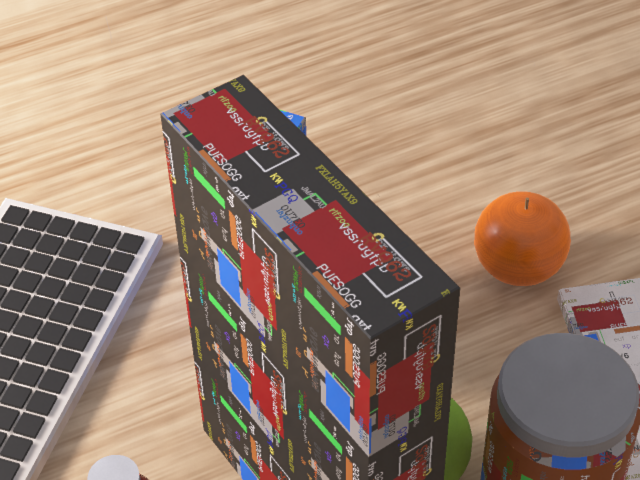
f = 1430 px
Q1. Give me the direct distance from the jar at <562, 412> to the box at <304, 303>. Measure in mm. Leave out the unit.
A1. 199

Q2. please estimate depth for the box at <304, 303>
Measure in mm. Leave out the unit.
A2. 700

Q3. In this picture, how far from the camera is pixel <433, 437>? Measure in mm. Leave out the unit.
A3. 752

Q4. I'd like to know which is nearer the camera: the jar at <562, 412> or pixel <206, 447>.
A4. jar at <562, 412>

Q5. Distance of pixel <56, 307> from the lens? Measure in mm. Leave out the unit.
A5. 1023

